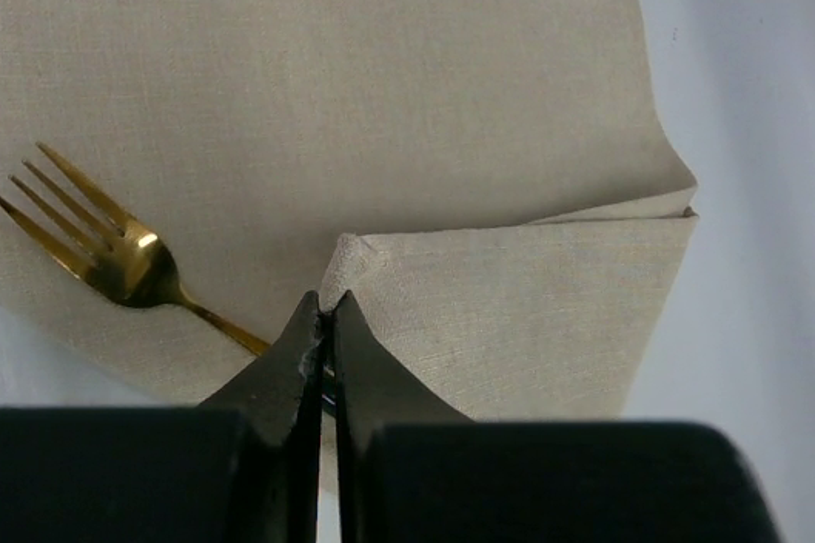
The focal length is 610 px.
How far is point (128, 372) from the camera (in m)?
0.175
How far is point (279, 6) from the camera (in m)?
0.217
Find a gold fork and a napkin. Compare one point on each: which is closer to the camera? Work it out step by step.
Gold fork: at (114, 252), depth ~ 17.7 cm
Napkin: at (285, 51), depth ~ 21.6 cm
Compare the depths: 17.7 < 21.6
Closer: gold fork
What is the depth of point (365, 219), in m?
0.221
